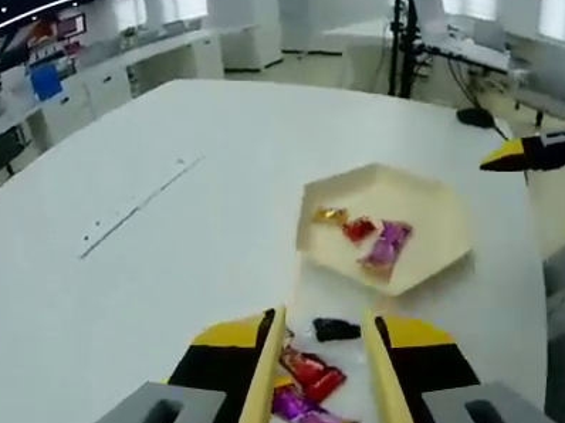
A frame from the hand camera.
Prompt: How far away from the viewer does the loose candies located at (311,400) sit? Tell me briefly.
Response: The distance from the camera to the loose candies located at (311,400) is 20.8 centimeters.

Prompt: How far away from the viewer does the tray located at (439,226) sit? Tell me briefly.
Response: The distance from the camera to the tray located at (439,226) is 33.9 centimeters.

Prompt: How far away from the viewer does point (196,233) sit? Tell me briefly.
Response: The distance from the camera to point (196,233) is 39.2 centimeters.

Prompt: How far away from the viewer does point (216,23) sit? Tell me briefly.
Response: The distance from the camera to point (216,23) is 389.4 centimeters.

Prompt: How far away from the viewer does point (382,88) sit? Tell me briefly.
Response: The distance from the camera to point (382,88) is 224.7 centimeters.

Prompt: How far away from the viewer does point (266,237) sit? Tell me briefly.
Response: The distance from the camera to point (266,237) is 37.5 centimeters.

